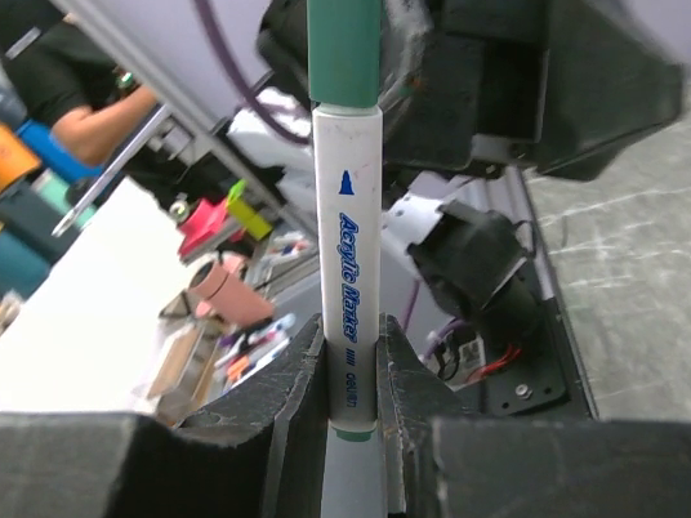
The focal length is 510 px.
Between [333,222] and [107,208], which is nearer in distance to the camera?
[333,222]

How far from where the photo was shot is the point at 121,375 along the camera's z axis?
2.315m

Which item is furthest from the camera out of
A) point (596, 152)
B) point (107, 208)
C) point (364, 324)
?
point (107, 208)

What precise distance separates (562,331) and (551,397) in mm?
70

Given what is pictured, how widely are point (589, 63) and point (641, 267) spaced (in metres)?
0.365

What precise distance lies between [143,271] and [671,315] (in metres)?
2.632

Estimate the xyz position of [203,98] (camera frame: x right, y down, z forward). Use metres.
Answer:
(-0.186, -0.210, 0.672)

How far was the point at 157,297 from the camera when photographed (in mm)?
2681

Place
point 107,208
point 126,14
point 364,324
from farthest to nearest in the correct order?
point 107,208
point 126,14
point 364,324

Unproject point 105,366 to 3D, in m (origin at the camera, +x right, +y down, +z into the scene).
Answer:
(-1.063, 0.478, 2.280)

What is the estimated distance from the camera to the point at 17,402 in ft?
6.455

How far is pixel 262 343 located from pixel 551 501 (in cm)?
78.5

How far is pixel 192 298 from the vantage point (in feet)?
8.310

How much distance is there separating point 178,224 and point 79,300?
1.253 metres

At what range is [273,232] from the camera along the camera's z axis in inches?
44.66

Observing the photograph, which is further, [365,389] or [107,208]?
[107,208]

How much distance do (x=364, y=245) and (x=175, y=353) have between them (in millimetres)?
2293

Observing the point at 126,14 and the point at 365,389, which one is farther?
the point at 126,14

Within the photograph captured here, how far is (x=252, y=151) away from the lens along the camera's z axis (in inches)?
19.92

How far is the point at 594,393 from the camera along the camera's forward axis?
403mm

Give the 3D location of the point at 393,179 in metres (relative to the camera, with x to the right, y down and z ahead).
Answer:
(0.031, -0.050, 0.320)

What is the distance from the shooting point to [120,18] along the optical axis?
2.037 feet

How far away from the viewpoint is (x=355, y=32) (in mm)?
90
